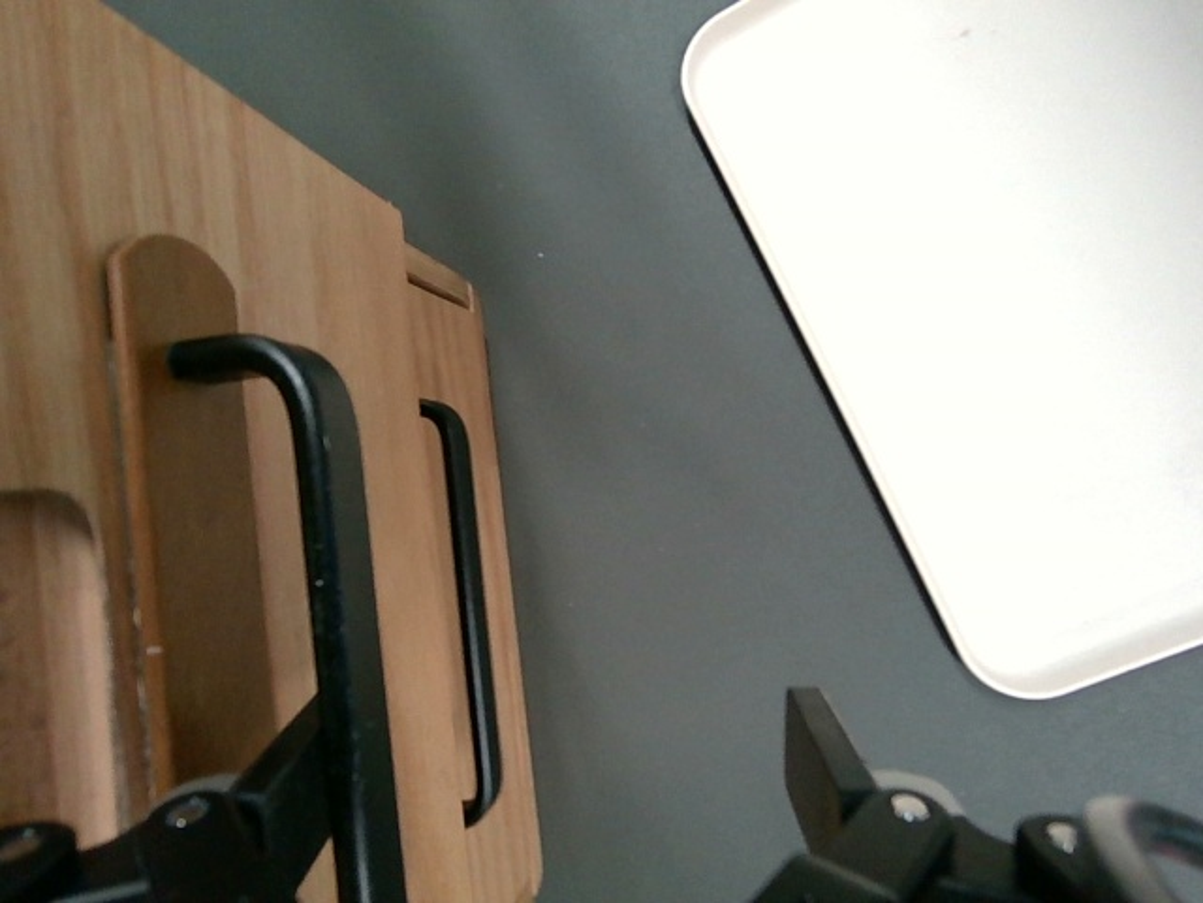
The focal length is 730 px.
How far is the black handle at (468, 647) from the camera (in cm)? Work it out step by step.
True size ≈ 15.8 cm
Endpoints: (442, 403), (486, 809)
Size in pixels = √((486 − 442)² + (809 − 403)²) = 408 px
Depth = focal length × true size / size in pixels = 730 × 15.8 / 408 = 28.3 cm
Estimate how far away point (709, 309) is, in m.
0.384
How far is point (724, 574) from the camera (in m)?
0.383
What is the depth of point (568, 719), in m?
0.402
